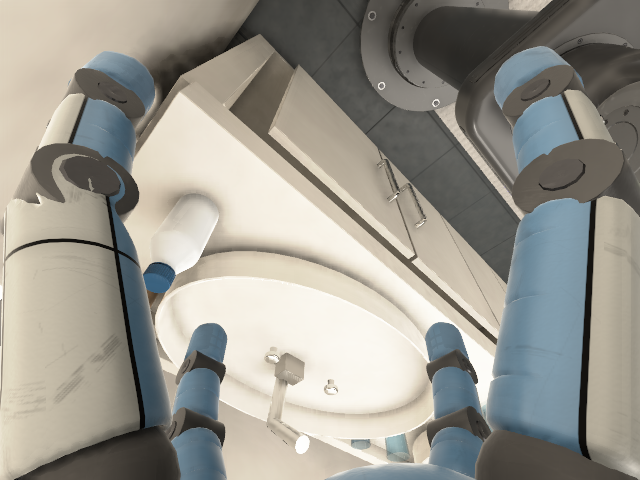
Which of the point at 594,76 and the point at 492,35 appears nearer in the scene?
the point at 594,76

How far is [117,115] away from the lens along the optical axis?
0.077 meters

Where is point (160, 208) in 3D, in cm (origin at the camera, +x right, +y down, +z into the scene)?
(-27.3, -5.4, 56.2)

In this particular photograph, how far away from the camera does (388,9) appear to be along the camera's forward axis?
3.449 ft

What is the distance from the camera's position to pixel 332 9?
109.1cm

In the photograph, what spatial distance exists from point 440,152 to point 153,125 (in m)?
1.152

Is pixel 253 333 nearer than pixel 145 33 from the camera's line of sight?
No

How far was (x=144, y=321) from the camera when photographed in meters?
0.053

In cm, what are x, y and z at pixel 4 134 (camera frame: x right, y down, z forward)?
(-31.5, -10.5, 32.8)

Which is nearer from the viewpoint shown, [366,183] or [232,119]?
[232,119]

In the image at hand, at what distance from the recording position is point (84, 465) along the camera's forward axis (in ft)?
0.124

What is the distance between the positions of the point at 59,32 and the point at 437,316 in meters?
0.735

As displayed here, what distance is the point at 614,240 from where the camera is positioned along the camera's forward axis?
4.8 cm

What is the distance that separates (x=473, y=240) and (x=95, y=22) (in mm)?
1659

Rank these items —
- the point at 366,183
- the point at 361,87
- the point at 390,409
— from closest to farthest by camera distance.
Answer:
the point at 366,183 < the point at 390,409 < the point at 361,87

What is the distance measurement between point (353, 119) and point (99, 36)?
104.6 cm

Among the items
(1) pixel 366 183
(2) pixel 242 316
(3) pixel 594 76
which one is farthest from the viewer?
(1) pixel 366 183

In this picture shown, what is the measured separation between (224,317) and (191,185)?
1.042ft

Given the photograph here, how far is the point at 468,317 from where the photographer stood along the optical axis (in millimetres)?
1906

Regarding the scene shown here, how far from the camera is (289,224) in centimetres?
57.8

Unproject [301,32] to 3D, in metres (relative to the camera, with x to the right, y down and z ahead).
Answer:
(-0.064, -0.713, 1.130)

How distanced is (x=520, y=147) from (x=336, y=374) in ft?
2.797

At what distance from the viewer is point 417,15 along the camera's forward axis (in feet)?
3.222
